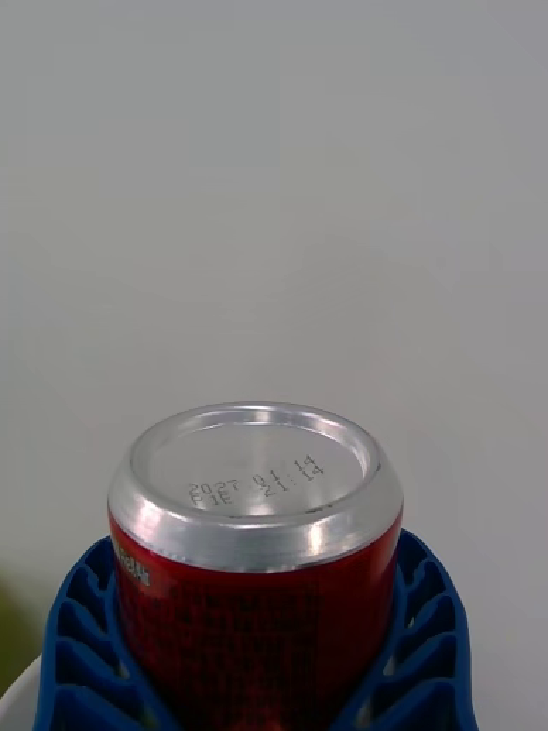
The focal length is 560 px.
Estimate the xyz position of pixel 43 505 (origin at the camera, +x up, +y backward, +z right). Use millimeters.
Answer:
(-82, -321, -135)

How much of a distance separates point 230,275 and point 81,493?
159mm

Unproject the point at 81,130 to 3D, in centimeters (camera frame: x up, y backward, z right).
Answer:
(9.8, -22.5, -8.0)

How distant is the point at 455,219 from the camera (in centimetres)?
22.0

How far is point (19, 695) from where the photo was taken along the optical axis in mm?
274

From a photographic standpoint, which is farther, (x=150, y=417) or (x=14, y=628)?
(x=14, y=628)

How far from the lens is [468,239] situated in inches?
8.77

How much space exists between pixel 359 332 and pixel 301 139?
0.277ft

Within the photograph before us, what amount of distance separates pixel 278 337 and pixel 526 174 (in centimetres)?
11.9

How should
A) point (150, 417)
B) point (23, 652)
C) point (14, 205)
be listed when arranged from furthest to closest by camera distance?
point (23, 652), point (150, 417), point (14, 205)

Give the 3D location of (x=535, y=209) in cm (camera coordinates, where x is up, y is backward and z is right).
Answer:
(6.1, -21.7, 10.2)

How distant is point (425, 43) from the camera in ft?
0.671

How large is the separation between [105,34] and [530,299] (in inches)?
7.99

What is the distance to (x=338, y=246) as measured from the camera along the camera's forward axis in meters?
0.231

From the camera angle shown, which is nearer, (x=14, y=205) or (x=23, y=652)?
(x=14, y=205)

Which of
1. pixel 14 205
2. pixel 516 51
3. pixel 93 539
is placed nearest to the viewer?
pixel 516 51

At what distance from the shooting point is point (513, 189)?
0.215 metres

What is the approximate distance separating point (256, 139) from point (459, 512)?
0.662 feet

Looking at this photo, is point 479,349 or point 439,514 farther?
point 439,514

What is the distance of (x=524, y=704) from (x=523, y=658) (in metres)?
0.043

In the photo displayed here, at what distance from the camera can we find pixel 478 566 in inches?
11.68

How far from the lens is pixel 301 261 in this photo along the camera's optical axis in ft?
0.773

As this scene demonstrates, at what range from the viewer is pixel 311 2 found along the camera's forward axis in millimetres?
205
